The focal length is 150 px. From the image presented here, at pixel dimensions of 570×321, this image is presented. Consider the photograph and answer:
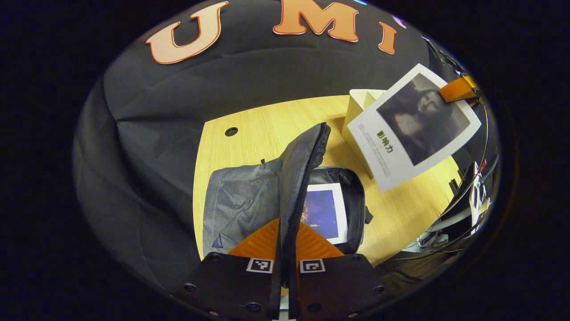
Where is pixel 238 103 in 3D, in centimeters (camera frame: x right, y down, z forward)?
(-19.2, -28.9, 53.1)

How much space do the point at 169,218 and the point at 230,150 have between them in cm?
43.6

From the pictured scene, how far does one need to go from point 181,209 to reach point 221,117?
523 millimetres

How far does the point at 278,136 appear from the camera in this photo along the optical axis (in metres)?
0.50

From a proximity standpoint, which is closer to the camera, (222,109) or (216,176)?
(216,176)

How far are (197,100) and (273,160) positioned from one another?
0.42 meters

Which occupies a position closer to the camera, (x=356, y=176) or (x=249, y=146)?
(x=356, y=176)

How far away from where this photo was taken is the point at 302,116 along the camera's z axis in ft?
1.83

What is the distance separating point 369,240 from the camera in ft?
0.87

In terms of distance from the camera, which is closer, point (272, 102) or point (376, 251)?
point (376, 251)

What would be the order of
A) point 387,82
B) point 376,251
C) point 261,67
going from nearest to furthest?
1. point 376,251
2. point 261,67
3. point 387,82

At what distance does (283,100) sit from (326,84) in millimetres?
231

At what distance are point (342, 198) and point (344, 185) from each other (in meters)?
0.04

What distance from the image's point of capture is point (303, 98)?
2.028 ft

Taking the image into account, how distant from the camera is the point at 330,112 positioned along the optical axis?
1.860ft

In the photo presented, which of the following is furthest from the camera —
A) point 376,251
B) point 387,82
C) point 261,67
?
point 387,82

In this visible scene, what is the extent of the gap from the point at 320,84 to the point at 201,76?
0.51 meters

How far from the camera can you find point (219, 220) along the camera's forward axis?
0.29 meters

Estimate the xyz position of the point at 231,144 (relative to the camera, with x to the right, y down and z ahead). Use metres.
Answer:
(-0.192, -0.081, 0.492)

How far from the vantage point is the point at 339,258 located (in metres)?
0.06

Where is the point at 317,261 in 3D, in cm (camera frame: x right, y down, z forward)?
(2.0, 6.6, 6.4)

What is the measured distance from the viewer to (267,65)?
40.1 cm

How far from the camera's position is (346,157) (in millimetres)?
421
